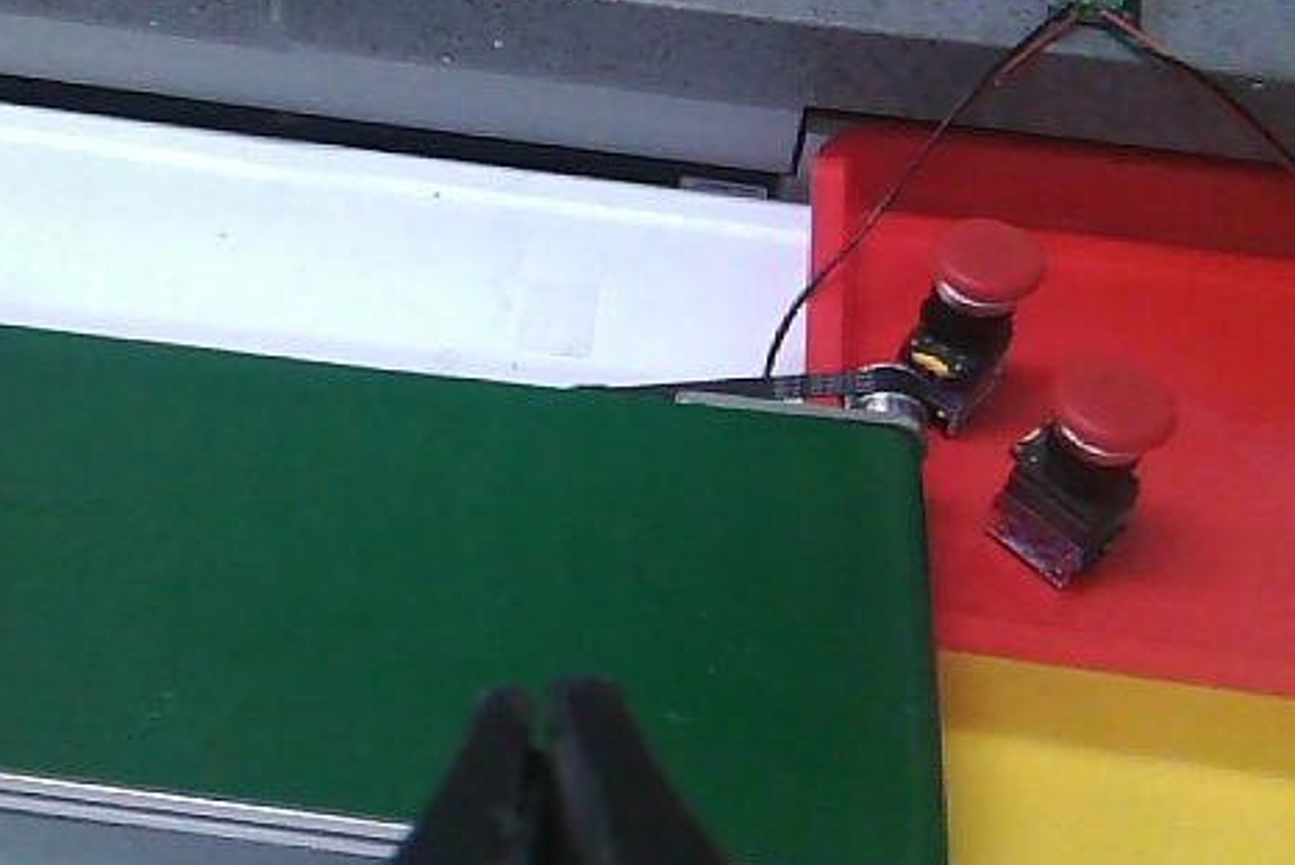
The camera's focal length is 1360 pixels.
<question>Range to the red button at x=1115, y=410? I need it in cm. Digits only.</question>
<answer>42.2</answer>
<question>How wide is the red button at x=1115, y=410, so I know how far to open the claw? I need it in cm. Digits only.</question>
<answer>3.5</answer>
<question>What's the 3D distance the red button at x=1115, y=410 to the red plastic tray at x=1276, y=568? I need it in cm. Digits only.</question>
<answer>11.0</answer>
